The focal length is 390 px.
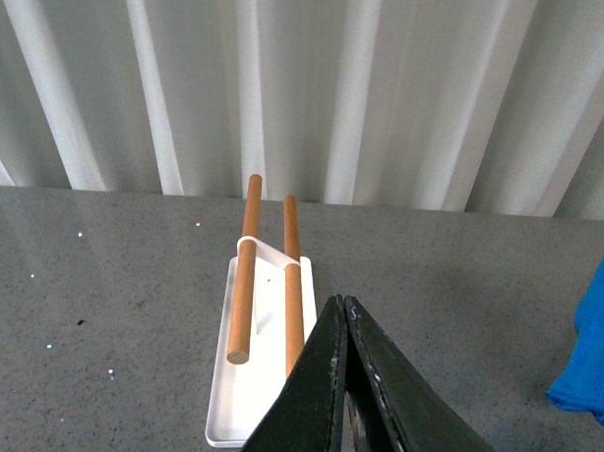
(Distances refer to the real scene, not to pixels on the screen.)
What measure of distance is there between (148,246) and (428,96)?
18.25 inches

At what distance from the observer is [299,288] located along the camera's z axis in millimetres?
341

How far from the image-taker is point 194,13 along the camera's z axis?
52.1cm

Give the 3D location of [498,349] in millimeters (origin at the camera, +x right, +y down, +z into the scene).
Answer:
(219, 138, 435)

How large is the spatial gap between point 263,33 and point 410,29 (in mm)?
195

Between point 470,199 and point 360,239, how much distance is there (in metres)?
0.251

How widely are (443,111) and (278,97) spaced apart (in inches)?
9.75

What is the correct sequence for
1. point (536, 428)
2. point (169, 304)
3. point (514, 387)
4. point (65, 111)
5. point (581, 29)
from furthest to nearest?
point (65, 111), point (581, 29), point (169, 304), point (514, 387), point (536, 428)

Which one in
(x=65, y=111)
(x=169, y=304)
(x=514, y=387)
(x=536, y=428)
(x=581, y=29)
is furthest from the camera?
(x=65, y=111)

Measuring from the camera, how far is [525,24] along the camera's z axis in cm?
50.8

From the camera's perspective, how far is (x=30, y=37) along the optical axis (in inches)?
20.30

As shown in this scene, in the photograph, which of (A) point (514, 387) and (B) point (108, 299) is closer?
(A) point (514, 387)

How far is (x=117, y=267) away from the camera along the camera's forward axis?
514mm

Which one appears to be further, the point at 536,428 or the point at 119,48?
the point at 119,48

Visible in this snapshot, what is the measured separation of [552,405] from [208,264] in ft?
1.371

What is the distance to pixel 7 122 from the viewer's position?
2.026 feet

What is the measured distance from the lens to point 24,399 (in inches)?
14.09

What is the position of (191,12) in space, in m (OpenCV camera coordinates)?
(-0.147, -0.283, 0.518)

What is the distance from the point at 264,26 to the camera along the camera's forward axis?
0.496 meters

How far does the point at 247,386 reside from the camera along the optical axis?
1.239 feet

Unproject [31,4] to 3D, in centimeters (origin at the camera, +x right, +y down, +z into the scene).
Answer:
(-33.9, -27.8, 49.1)

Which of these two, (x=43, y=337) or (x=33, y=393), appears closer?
(x=33, y=393)

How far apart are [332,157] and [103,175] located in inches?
15.00
